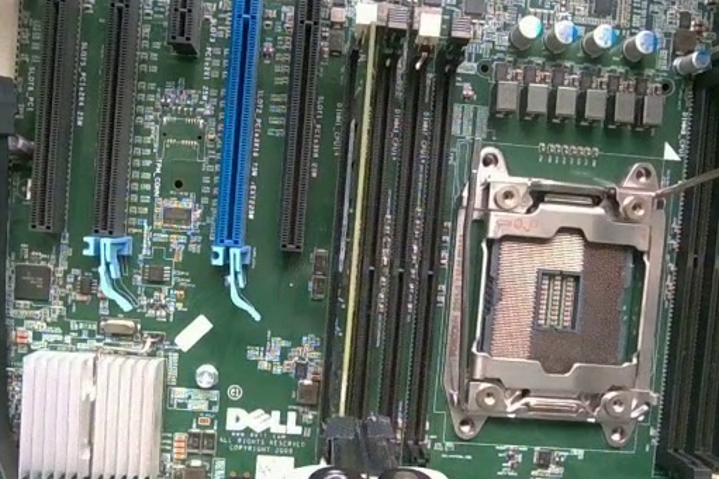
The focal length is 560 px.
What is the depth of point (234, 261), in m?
0.179
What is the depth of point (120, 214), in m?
0.186
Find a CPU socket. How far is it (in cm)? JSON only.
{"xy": [557, 342], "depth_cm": 19.6}
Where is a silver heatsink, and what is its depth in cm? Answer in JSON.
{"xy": [92, 408], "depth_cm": 18.5}
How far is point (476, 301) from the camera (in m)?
0.194
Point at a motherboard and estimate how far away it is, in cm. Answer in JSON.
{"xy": [317, 165], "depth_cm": 19.2}
